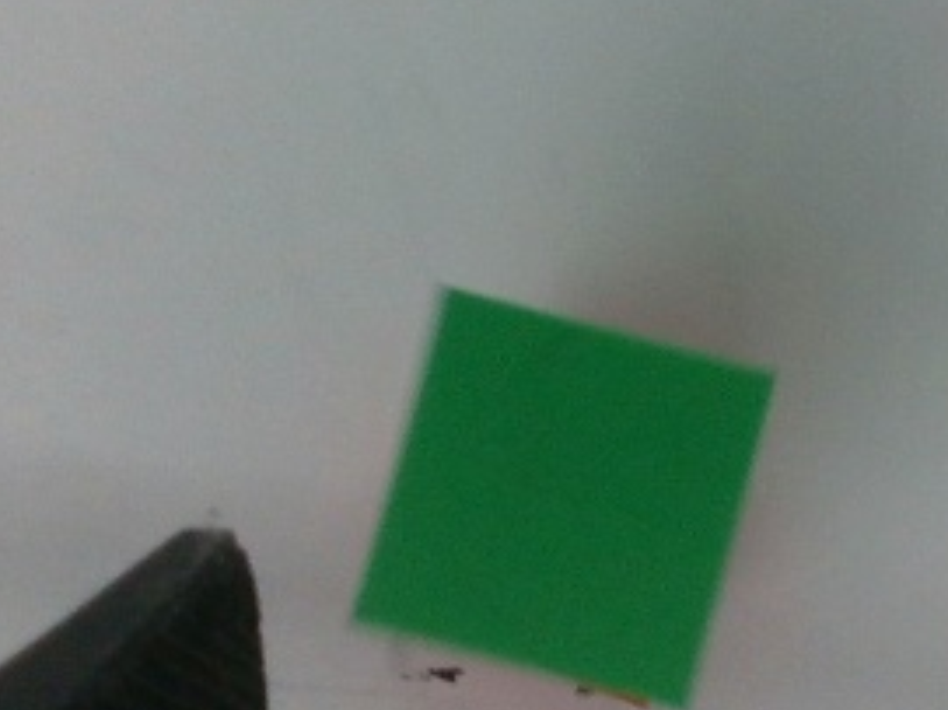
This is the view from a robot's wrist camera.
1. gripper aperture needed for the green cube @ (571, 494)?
I'd put it at 4.4 centimeters.
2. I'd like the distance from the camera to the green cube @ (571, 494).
Looks like 20.1 centimeters.
